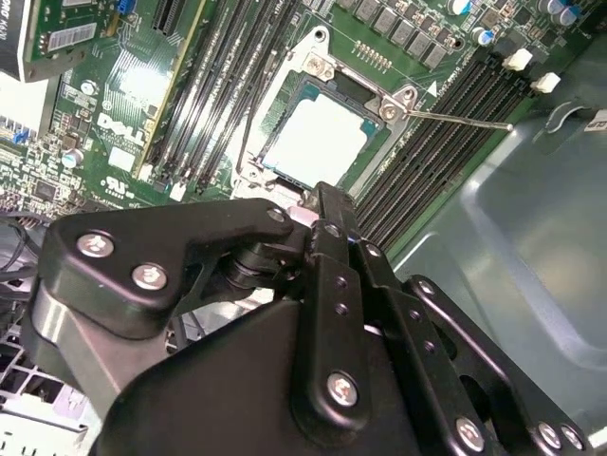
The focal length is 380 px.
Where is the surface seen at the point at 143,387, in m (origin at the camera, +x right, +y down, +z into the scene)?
(-0.023, 0.024, 0.055)

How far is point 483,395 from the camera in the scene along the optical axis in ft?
0.316

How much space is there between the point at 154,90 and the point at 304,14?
0.291 feet

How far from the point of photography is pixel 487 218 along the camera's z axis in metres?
0.205

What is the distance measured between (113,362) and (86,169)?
0.201m

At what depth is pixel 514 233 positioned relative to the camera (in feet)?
0.606

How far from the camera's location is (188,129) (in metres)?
0.210

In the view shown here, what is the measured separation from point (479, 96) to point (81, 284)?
0.207 metres

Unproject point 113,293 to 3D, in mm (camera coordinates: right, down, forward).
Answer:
(-31, 11, 62)

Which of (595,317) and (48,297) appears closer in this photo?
(48,297)

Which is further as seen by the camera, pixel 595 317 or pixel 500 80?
pixel 500 80

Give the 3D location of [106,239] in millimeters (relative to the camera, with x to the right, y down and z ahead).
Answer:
(-37, 3, 71)

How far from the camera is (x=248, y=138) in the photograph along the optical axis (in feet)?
0.703

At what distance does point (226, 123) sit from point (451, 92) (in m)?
0.124

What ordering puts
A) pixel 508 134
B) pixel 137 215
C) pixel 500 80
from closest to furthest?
pixel 137 215 < pixel 500 80 < pixel 508 134

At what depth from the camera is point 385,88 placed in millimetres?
200

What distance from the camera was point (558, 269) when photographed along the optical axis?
15.5 centimetres

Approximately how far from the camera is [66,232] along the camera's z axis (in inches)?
2.64

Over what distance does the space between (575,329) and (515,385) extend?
68 mm

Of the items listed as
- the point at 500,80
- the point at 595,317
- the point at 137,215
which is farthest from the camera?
the point at 500,80

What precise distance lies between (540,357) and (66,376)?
0.159 meters

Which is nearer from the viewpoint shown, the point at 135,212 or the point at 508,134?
the point at 135,212

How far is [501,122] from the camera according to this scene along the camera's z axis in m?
0.207
